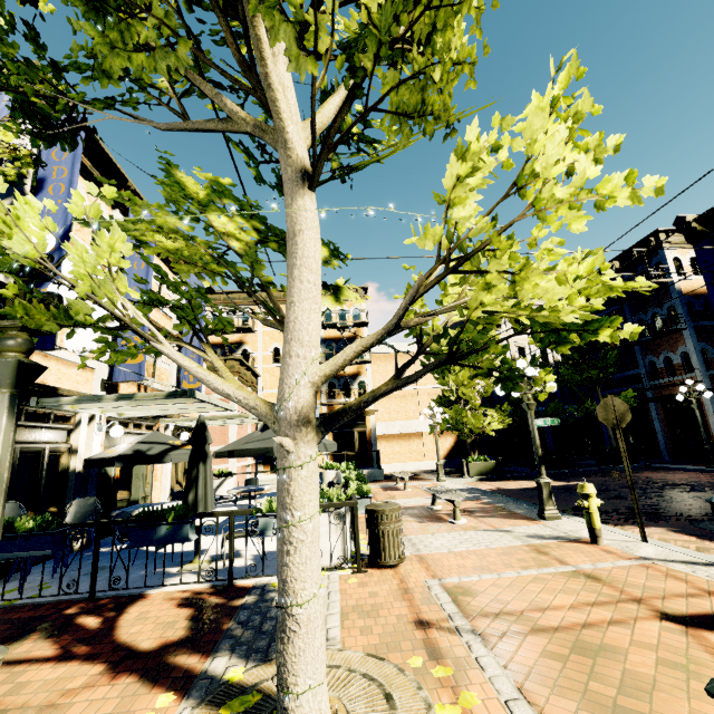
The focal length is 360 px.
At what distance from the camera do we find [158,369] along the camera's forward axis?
1243 centimetres

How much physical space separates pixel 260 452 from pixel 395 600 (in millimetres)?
4542

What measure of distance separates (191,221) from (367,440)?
20.4 meters

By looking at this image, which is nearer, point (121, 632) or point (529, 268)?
point (529, 268)

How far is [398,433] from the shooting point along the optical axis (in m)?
24.8

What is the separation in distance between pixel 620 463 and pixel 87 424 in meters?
21.8

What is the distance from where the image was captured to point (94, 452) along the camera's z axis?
8.57 metres

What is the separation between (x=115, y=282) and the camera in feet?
7.59

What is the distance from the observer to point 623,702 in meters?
2.57

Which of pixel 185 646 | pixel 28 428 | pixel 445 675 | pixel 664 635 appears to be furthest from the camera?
pixel 28 428

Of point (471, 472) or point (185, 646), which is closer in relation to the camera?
point (185, 646)

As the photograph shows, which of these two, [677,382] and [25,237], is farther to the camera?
[677,382]

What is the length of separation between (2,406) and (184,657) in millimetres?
2972

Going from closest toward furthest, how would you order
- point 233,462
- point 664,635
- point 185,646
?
1. point 664,635
2. point 185,646
3. point 233,462

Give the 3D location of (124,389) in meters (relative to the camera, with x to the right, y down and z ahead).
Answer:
(-6.65, 0.94, 10.21)

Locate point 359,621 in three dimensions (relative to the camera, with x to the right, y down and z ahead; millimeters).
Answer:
(31, 2966, 3996)

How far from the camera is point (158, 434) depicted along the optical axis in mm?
8820

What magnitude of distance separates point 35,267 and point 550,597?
5903 mm

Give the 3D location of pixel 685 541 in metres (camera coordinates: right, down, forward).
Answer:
(5.82, 3.27, 6.32)

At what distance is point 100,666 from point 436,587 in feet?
12.4

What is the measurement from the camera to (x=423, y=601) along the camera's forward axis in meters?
4.40

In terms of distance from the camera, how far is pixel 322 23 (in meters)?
2.21

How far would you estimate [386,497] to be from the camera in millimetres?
13148
